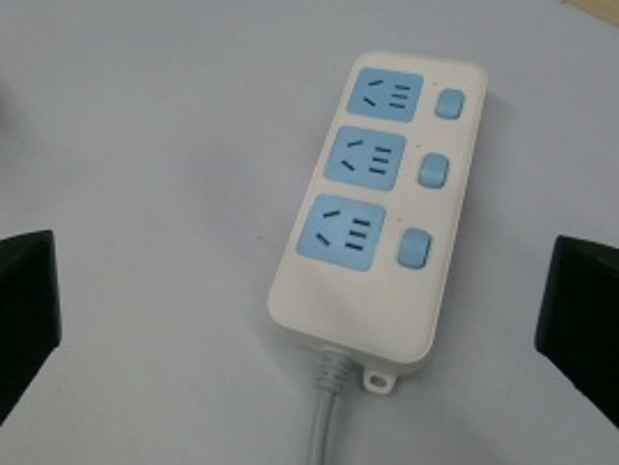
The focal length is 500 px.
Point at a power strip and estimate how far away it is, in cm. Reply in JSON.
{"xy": [355, 291], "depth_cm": 20.9}
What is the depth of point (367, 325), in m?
0.20
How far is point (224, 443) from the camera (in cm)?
21.8
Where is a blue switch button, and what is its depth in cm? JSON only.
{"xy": [413, 249], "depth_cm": 21.1}
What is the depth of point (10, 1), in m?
0.42
